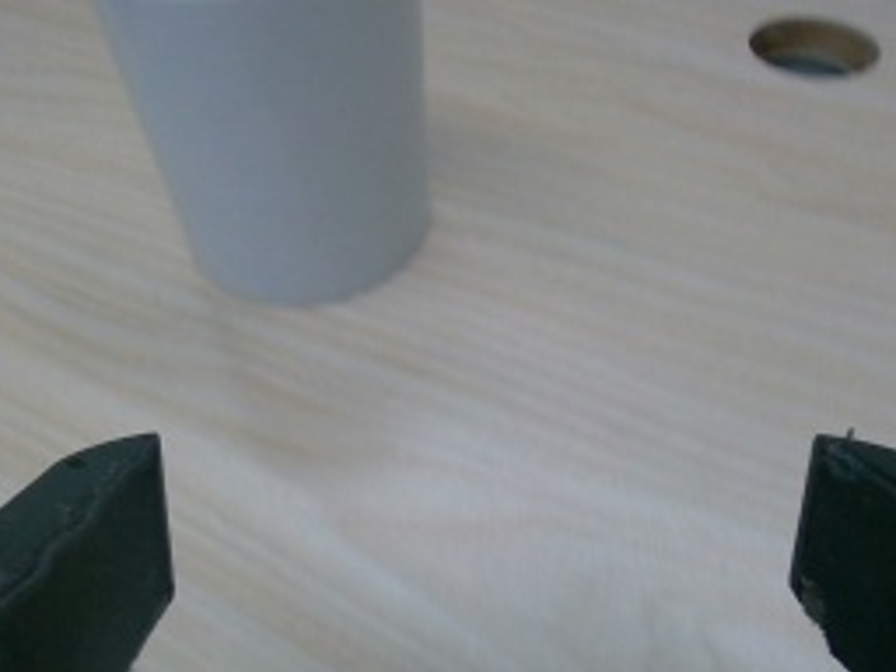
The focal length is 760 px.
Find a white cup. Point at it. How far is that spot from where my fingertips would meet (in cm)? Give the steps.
Where the fingertips would meet: at (475, 463), depth: about 11.2 cm
White cup: at (274, 82), depth: about 17.8 cm
Forward = object depth - fingertip depth = 17.8 - 11.2 = 6.6 cm
Right of the fingertips: about -4.2 cm
Down from the fingertips: about -8.5 cm
Distance = sqrt(forward^2 + right^2 + down^2) = sqrt(6.6^2 + (-4.2)^2 + (-8.5)^2) = 11.6 cm
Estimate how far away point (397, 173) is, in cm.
21.9
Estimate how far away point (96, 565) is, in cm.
7.6
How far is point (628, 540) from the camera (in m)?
0.18
